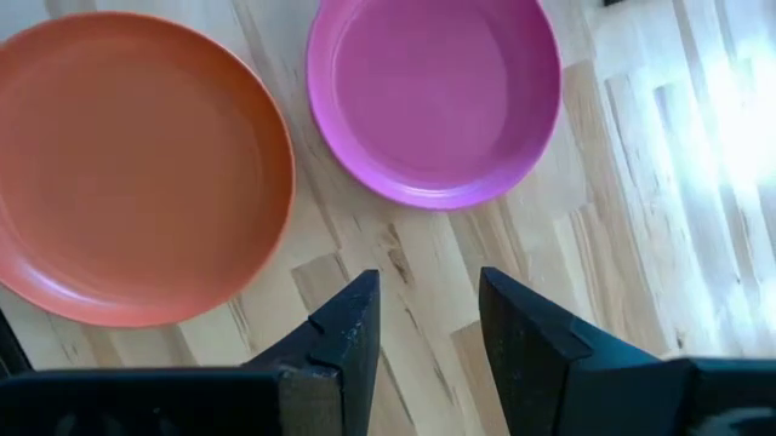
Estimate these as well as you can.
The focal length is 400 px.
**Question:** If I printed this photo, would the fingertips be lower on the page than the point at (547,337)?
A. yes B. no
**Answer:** B

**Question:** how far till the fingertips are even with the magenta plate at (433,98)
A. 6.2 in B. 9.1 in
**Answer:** B

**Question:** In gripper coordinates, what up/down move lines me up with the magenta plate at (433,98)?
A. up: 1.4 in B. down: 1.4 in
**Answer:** A

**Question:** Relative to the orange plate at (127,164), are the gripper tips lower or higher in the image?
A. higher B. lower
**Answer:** B

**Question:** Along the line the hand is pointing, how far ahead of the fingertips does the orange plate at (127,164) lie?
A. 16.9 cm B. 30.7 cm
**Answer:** A

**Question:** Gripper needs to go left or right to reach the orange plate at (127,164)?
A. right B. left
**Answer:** B

